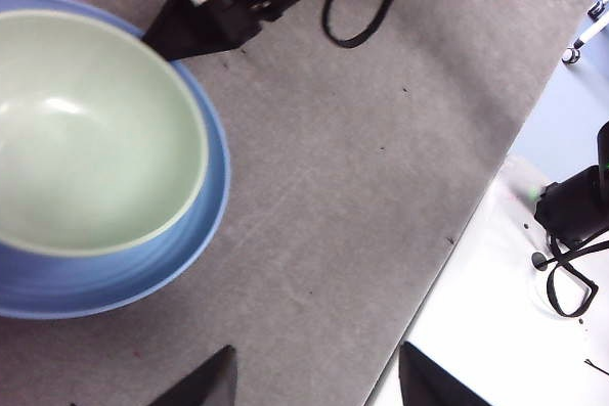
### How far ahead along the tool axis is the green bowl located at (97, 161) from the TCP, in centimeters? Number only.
18.4

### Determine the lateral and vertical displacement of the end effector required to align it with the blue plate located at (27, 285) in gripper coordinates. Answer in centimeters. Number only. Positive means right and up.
-15.8, -3.7

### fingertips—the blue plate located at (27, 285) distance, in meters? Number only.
0.203

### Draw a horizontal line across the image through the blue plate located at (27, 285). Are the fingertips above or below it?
Below

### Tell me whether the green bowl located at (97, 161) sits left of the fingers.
Yes

